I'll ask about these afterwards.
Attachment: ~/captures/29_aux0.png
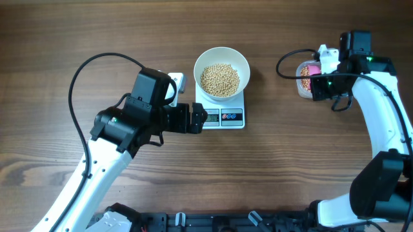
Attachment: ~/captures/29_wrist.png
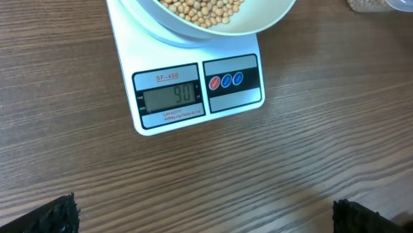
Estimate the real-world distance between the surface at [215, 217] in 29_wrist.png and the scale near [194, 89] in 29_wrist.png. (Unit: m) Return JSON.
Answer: {"value_m": 0.147}
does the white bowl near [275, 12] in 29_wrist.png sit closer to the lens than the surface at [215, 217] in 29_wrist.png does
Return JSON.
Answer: {"value": true}
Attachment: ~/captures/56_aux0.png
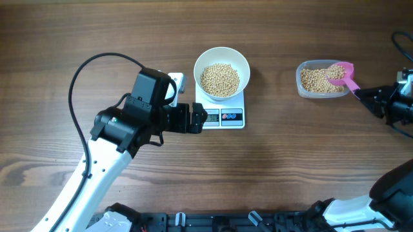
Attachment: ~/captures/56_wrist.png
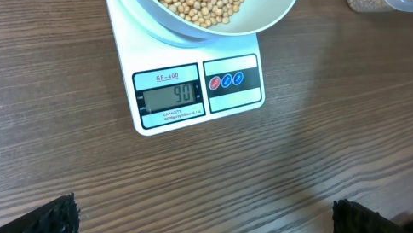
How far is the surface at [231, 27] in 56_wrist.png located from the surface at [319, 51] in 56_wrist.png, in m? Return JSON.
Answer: {"value_m": 0.172}
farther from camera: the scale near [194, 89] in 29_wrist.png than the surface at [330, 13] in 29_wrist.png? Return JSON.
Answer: {"value": false}
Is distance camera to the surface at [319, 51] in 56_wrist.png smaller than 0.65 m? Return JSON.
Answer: {"value": true}
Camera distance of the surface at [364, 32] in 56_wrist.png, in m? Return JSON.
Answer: {"value_m": 0.409}
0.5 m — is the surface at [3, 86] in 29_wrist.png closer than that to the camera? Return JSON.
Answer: {"value": true}
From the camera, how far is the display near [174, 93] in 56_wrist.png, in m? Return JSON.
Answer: {"value_m": 0.277}
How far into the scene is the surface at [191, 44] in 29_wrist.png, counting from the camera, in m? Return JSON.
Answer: {"value_m": 0.270}
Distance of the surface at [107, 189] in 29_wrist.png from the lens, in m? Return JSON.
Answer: {"value_m": 0.269}
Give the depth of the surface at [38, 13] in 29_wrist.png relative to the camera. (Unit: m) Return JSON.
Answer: {"value_m": 0.248}
